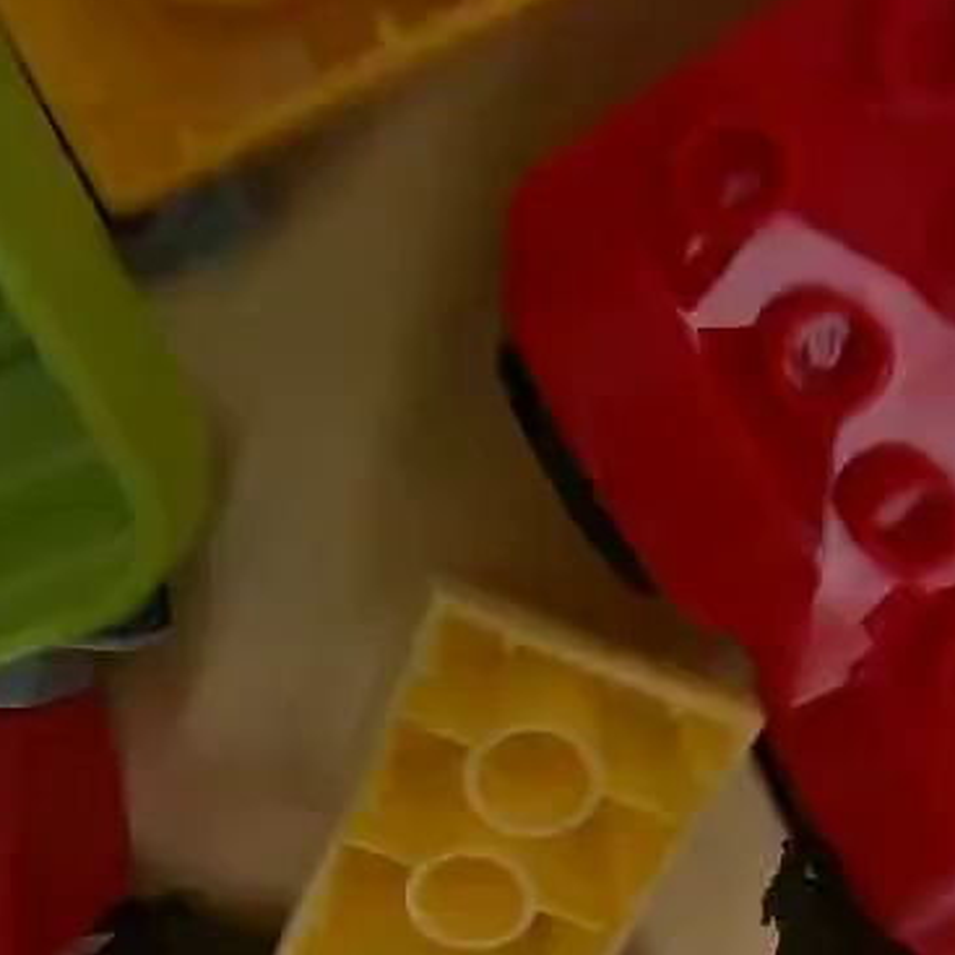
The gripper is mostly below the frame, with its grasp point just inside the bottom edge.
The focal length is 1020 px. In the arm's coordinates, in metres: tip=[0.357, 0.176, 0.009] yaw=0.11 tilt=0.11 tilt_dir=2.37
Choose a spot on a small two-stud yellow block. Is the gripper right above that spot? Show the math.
Small two-stud yellow block: at (508, 826)
Spot straight below the gripper: (496, 935)
Error right in the image ≈ 0.001 m
Error up in the image ≈ 0.014 m
Image right, in the arm's axes = (cos(yaw), sin(yaw)) = (cos(0.11), sin(0.11)) = (0.994, 0.110)
Image up, in the arm's axes = (-sin(yaw), cos(yaw)) = (-0.110, 0.994)
Move = error right × image right + error up × image up = 0.001 × (0.994, 0.110) + 0.014 × (-0.110, 0.994) = (-0.001, 0.014) m
Goal = tip + move = (0.357, 0.176) + (-0.001, 0.014) = (0.356, 0.190) m
Distance to move = √((-0.001)² + 0.014²) = 0.014 m
Lined up (within 0.02 m)? 0.014 < 0.02, so yes
